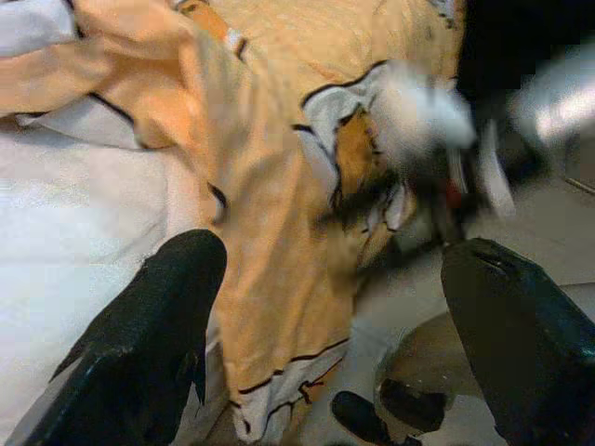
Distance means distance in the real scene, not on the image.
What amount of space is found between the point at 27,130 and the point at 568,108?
1.346 feet

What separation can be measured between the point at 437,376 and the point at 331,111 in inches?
12.62

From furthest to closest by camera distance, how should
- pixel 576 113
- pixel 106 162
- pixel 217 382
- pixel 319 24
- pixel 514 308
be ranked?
1. pixel 319 24
2. pixel 217 382
3. pixel 106 162
4. pixel 576 113
5. pixel 514 308

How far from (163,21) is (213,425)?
0.471 m

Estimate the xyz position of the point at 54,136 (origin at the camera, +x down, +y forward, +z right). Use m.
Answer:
(-0.077, 0.327, -0.216)

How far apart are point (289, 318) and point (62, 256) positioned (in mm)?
207

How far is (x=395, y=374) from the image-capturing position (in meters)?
0.470

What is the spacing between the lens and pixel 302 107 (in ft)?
1.333

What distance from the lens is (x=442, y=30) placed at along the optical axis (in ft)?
2.288

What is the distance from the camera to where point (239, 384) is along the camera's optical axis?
349mm

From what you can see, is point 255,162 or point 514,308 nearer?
point 514,308

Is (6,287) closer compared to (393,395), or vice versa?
(6,287)

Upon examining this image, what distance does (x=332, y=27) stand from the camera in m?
0.503

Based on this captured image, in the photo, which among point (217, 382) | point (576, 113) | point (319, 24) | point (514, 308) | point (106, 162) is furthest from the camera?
point (319, 24)

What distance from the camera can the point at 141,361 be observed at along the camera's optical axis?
2.41 inches

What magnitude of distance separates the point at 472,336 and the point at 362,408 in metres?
0.757

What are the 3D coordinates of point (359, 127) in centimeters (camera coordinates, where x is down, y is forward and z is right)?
(-12.3, 48.2, 7.3)

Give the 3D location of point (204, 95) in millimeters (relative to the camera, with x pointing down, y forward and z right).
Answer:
(-91, 266, -69)

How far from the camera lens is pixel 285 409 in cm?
43.2

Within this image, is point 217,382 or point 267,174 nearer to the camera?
point 267,174

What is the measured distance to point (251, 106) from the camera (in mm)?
310

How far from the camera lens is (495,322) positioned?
0.078 m

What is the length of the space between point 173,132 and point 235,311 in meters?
0.156
